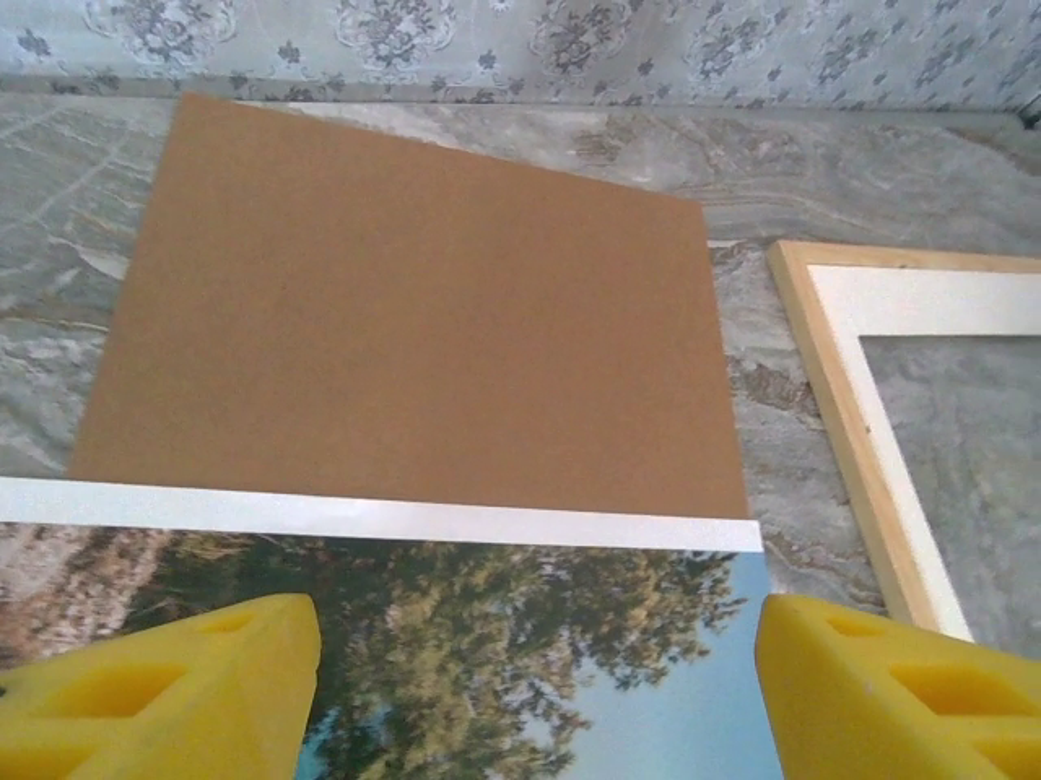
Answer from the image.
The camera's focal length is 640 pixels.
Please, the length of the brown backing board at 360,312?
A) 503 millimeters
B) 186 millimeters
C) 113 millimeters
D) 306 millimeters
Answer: D
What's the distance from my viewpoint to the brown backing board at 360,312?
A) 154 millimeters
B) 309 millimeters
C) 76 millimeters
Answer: B
